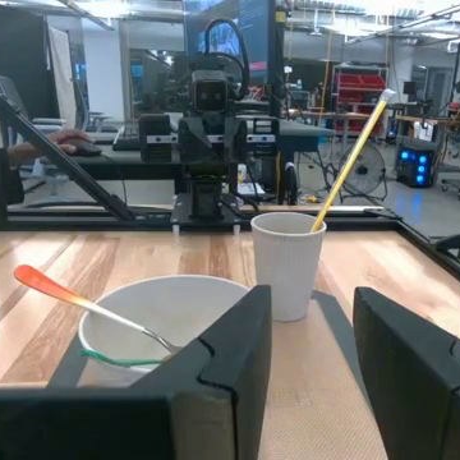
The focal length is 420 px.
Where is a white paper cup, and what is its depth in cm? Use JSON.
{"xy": [286, 243], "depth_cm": 42.8}
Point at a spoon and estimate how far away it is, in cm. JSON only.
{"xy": [31, 276], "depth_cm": 33.0}
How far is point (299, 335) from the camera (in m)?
0.447
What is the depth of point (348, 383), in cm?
37.3
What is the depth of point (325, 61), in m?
4.907
